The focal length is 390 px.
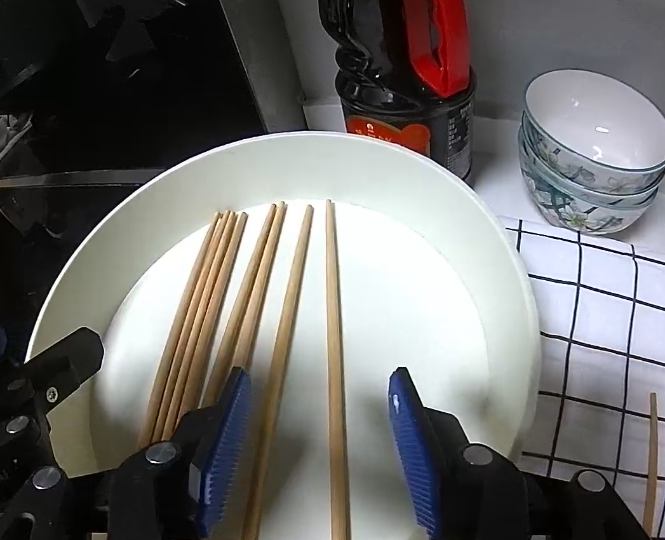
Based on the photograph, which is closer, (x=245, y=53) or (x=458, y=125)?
(x=458, y=125)

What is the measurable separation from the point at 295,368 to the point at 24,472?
16.4 cm

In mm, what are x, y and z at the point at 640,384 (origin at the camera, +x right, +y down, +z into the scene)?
(202, 71, 188)

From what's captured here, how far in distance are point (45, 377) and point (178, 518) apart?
80mm

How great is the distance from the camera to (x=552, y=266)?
23.9cm

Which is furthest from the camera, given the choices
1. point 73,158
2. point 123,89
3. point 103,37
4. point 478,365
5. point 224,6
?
point 73,158

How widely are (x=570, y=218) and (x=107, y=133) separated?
46.5 centimetres

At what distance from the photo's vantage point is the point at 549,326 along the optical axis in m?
0.22

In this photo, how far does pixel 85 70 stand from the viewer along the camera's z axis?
0.30 metres

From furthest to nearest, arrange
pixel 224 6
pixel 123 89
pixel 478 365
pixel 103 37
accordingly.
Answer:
pixel 123 89 > pixel 103 37 > pixel 224 6 > pixel 478 365

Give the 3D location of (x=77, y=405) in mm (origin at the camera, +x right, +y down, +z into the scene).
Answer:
(-173, 90, 213)

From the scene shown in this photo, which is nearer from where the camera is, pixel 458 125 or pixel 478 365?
pixel 478 365

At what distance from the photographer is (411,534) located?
15.4 centimetres

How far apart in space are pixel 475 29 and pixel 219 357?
313 mm

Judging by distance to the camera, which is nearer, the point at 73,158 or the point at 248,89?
the point at 248,89

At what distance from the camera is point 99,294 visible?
0.25 m

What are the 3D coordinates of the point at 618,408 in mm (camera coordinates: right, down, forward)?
(179, 83, 184)

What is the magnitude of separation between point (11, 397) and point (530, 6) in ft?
1.23

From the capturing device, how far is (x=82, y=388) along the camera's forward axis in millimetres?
224

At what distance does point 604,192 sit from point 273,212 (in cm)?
23.5

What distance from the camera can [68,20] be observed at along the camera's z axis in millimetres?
250

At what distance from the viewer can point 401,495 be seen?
16.8 cm

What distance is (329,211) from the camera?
282 mm
